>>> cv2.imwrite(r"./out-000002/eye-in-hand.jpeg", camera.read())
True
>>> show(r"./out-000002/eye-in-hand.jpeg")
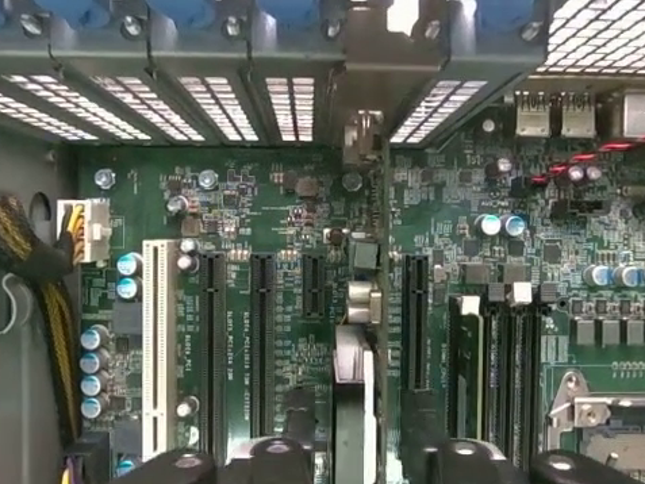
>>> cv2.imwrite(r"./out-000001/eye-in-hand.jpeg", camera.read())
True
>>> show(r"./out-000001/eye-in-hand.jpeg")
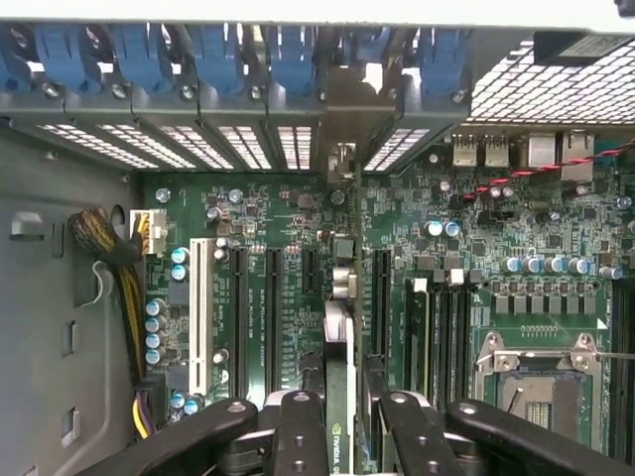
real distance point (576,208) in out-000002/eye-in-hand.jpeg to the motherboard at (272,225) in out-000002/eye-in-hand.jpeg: 121 mm
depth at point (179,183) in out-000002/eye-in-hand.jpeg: 217 mm
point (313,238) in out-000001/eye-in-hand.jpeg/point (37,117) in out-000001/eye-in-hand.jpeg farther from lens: Point (313,238) in out-000001/eye-in-hand.jpeg
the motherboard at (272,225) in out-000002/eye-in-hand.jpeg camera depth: 217 mm
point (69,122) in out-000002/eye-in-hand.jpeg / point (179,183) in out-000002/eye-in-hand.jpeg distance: 53 mm
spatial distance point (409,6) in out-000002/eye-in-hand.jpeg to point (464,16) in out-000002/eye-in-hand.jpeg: 12 mm
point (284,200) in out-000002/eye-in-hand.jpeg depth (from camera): 218 mm
